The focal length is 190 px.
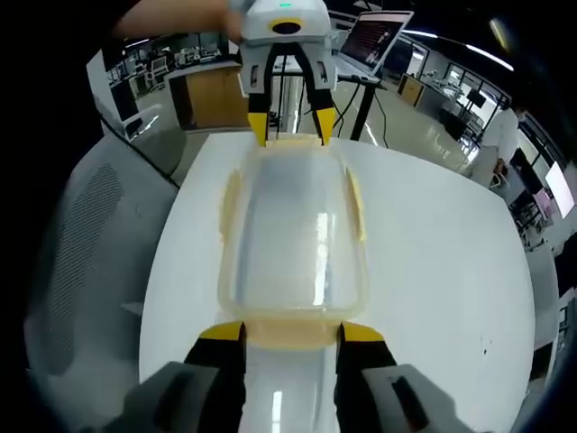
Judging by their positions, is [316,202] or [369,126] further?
[369,126]

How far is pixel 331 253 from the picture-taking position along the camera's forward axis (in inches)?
7.75

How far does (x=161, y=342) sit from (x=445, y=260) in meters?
0.46

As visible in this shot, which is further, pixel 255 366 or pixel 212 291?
pixel 212 291

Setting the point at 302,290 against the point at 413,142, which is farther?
the point at 413,142

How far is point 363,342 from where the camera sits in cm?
8.1

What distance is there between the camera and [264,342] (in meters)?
0.11

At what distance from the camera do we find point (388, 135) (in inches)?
75.29

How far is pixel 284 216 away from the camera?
0.695 feet

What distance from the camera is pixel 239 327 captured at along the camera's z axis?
0.10 metres

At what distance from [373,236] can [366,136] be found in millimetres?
2040

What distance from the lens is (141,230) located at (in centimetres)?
22.2

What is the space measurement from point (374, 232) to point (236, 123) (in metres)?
1.89

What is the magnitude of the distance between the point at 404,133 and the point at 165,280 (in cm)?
296.9

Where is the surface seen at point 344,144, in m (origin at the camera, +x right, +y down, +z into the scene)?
(0.125, -0.198, 0.384)

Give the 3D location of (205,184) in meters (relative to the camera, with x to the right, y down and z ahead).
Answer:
(-0.144, -0.082, 0.294)

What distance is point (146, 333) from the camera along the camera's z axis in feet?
0.55
